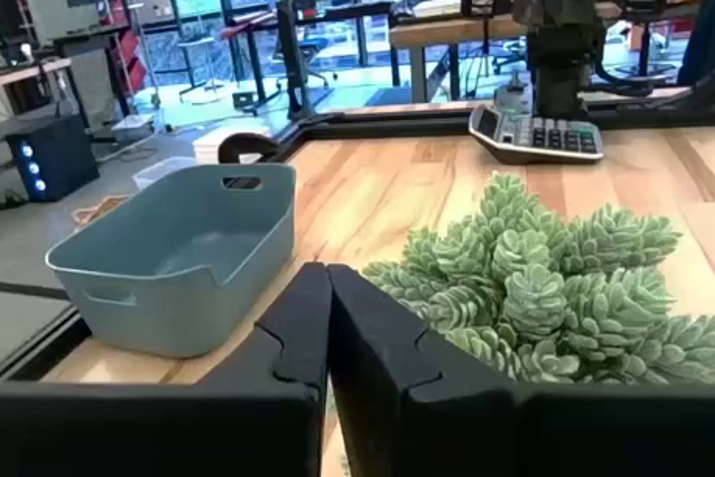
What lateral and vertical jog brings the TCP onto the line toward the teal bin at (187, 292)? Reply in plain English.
Needs 71 mm left and 106 mm down to point at the teal bin.
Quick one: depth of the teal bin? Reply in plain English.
The depth is 316 mm.
